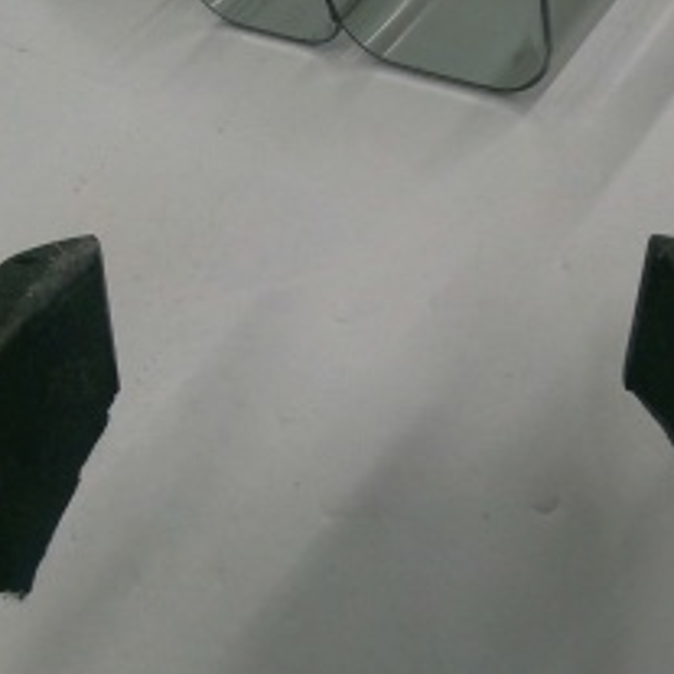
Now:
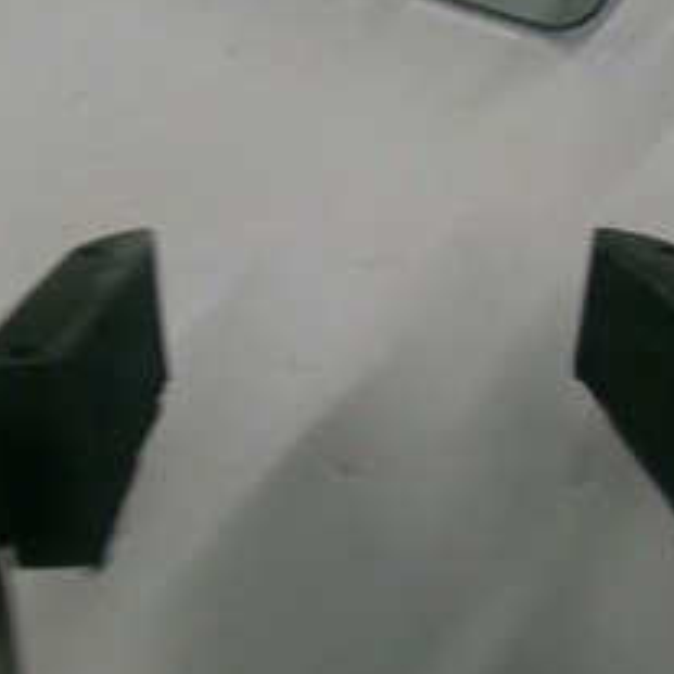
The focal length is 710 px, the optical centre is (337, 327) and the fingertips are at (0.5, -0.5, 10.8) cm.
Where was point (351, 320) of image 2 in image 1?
[334, 373]
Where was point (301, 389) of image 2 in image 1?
[290, 440]
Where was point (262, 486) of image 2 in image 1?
[256, 532]
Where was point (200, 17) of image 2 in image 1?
[189, 102]
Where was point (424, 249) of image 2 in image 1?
[399, 302]
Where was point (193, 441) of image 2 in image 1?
[192, 493]
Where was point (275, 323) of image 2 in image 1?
[264, 380]
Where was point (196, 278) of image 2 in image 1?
[193, 342]
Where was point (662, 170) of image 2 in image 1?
[614, 215]
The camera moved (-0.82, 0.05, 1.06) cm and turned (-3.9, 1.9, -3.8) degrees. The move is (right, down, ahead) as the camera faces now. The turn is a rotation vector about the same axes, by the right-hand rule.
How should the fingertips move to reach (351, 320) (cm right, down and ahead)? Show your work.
In image 1: (334, 373)
Lens distortion: small
With the camera's turn undone = (334, 373) rotated by (3.9, -1.9, 3.8) degrees = (309, 324)
Disparity in x = 309 - 351 = -42 px
Pixels from centre = 309 - 337 = -28 px
Depth = (focal length * move right - pixels from centre * move ahead) / disparity = (710 * (-0.82) - (-28) * 1.06) / (-42) = (-582.2 - (-29.68)) / (-42) = -552.52 / (-42) = 13.2 cm
Right of the camera = (x - centre x) * depth / focal length = (351 - 337) * 13.2 / 710 = 0.3 cm
Down from the camera = (y - centre y) * depth / focal length = (320 - 327) * 13.2 / 710 = -0.1 cm
Offset = (right, down, depth) - fingertips = (0.3, -0.1, 13.2) - (0.5, -0.5, 10.8) = (-0.2, 0.4, 2.4) cm
Between the fingers? no
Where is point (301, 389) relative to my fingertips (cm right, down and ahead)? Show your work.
In image 1: (290, 440)
Lens distortion: small
With the camera's turn undone = (290, 440) rotated by (3.9, -1.9, 3.8) degrees = (261, 387)
Disparity in x = 261 - 301 = -40 px
Pixels from centre = 261 - 337 = -76 px
Depth = (focal length * move right - pixels from centre * move ahead) / disparity = (710 * (-0.82) - (-76) * 1.06) / (-40) = (-582.2 - (-80.56)) / (-40) = -501.64 / (-40) = 12.5 cm
Right of the camera = (x - centre x) * depth / focal length = (301 - 337) * 12.5 / 710 = -0.6 cm
Down from the camera = (y - centre y) * depth / focal length = (389 - 327) * 12.5 / 710 = 1.1 cm
Offset = (right, down, depth) - fingertips = (-0.6, 1.1, 12.5) - (0.5, -0.5, 10.8) = (-1.1, 1.6, 1.7) cm
Between the fingers? no
